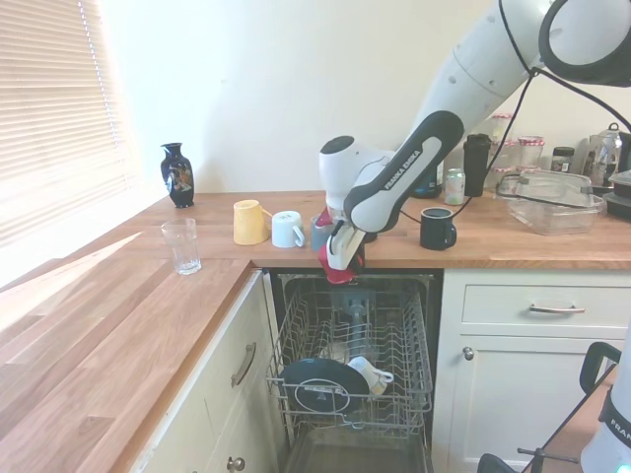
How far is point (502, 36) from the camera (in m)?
0.507
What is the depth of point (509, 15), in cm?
49.9
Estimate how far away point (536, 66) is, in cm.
51.9
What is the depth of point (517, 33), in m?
0.498
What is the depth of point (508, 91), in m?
0.553
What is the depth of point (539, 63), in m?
0.514
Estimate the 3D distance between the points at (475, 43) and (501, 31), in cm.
3.5
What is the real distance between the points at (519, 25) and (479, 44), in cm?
5.0
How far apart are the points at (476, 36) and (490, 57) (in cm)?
3.7
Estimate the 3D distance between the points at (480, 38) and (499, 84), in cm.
6.5
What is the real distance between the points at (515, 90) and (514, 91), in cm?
0.2
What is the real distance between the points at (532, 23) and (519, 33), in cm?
1.8
